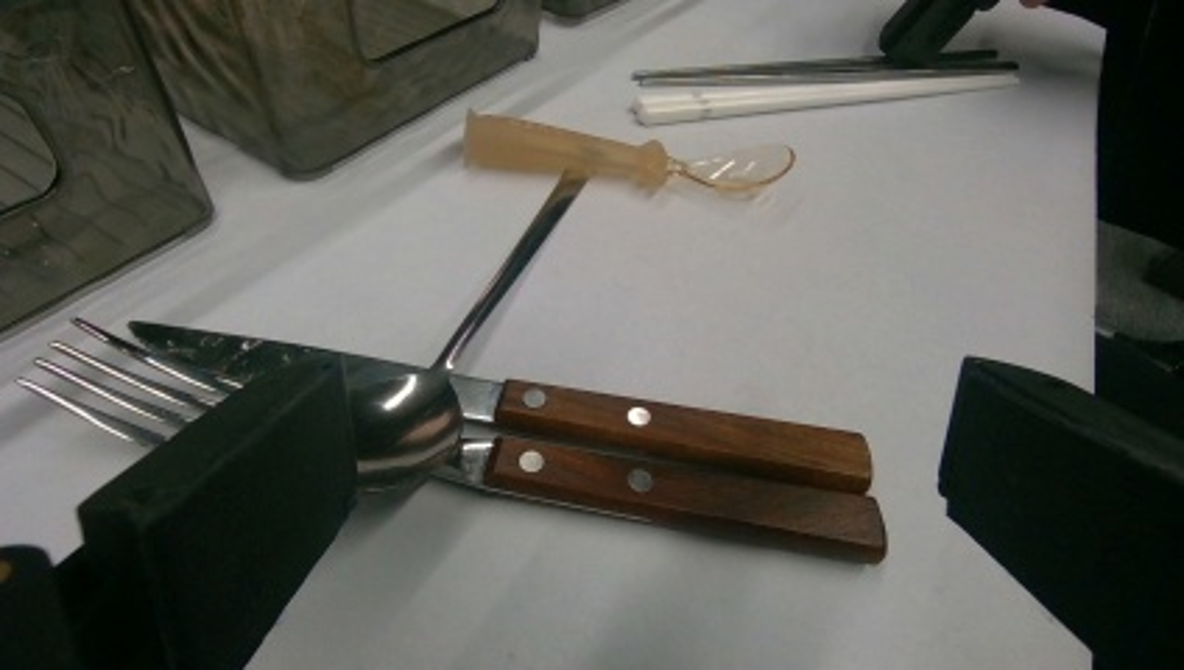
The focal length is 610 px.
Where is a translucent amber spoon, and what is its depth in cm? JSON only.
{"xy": [615, 149], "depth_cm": 23.9}
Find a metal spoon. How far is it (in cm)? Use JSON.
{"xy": [403, 420], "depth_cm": 13.5}
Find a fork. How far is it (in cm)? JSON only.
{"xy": [168, 395], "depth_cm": 15.3}
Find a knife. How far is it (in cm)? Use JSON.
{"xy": [671, 434], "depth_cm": 15.5}
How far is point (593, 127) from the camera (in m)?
0.268
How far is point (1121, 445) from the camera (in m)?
0.063
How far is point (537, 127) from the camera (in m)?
0.235
